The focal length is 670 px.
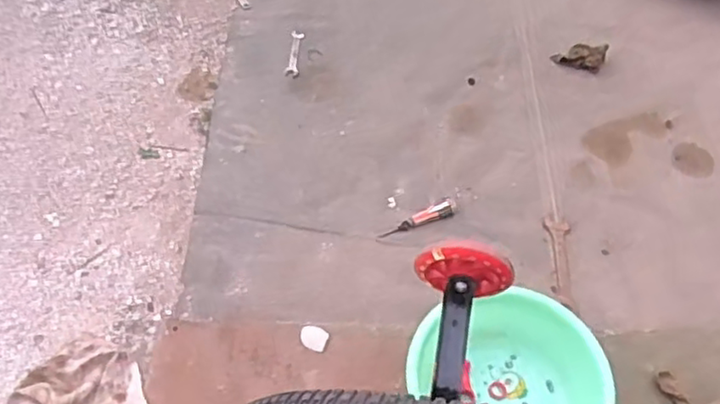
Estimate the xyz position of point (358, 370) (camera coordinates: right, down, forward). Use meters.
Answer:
(-0.002, 0.330, 1.307)

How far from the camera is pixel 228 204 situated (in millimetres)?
1513

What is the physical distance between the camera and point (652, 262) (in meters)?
1.49

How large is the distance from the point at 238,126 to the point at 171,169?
0.635ft

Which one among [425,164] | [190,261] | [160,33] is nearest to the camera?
[190,261]

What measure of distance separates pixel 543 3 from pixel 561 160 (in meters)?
0.54

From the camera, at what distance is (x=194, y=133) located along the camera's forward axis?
5.319 feet

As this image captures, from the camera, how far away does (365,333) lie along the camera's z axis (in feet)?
4.45

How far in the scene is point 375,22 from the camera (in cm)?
186.2

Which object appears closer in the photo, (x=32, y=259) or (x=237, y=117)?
(x=32, y=259)

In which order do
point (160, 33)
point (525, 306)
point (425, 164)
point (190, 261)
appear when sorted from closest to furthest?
point (525, 306) < point (190, 261) < point (425, 164) < point (160, 33)

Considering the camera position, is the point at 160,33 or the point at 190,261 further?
the point at 160,33

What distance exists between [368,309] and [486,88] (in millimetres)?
707

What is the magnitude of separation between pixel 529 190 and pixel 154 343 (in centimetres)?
90.0

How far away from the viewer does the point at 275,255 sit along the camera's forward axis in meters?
1.45

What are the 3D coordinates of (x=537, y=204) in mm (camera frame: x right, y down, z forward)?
(414, 7, 1553)

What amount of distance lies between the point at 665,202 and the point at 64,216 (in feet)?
4.45

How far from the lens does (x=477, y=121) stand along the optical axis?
168.4 centimetres

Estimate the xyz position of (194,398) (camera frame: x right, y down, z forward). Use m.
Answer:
(-0.313, 0.373, 1.267)

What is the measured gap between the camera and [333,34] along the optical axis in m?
1.82

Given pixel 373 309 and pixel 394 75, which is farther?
pixel 394 75

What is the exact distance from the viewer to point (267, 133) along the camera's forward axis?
5.364ft

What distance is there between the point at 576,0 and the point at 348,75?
70.8 cm
